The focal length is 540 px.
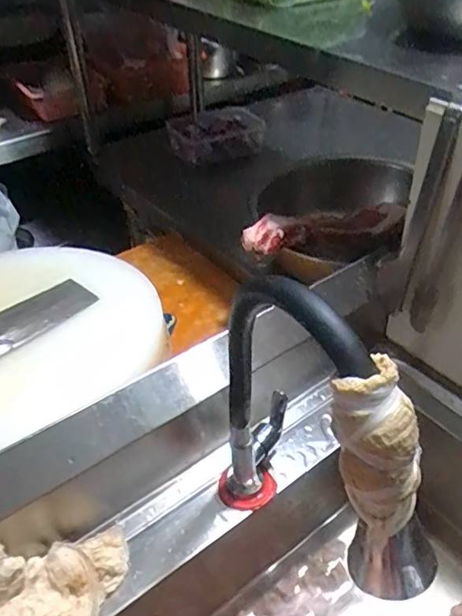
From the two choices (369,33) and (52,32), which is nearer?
(369,33)

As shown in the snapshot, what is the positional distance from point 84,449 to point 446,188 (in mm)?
404

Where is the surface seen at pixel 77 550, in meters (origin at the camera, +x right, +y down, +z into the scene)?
(-0.132, 0.211, 0.474)

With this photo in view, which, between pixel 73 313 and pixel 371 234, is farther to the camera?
pixel 371 234

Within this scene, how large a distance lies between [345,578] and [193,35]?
100.7cm

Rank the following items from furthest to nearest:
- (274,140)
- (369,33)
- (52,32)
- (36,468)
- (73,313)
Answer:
1. (274,140)
2. (52,32)
3. (73,313)
4. (369,33)
5. (36,468)

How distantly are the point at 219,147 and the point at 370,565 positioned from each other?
948mm

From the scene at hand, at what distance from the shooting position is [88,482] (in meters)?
0.48

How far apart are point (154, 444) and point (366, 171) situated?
616 mm

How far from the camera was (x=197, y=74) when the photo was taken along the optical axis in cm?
120.2

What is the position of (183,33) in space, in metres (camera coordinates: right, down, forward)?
(-0.087, -0.527, 1.092)

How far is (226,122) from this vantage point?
1102 millimetres

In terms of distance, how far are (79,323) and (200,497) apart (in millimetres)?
304

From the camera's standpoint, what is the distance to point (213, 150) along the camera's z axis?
1.13m

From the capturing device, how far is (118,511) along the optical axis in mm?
530

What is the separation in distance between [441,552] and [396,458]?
0.44 metres

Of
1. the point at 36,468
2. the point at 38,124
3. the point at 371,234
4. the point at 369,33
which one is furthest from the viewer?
the point at 38,124

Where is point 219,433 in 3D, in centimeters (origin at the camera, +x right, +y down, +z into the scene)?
(-1.1, 13.3, 57.0)

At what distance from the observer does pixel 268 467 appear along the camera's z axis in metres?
0.57

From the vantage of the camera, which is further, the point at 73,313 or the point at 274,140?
the point at 274,140

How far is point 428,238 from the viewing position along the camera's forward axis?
0.54 m

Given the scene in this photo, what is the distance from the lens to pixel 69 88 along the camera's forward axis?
1.05 metres

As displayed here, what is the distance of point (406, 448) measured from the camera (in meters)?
0.27
